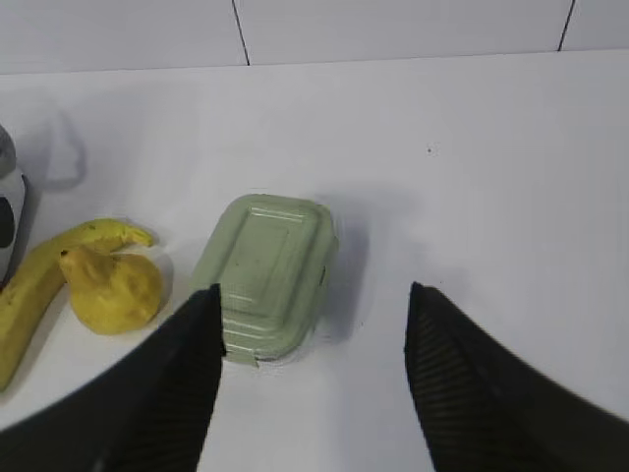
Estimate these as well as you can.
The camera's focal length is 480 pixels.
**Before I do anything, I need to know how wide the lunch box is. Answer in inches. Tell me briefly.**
Looks like 4.2 inches.

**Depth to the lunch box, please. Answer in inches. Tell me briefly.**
Maybe 14.9 inches.

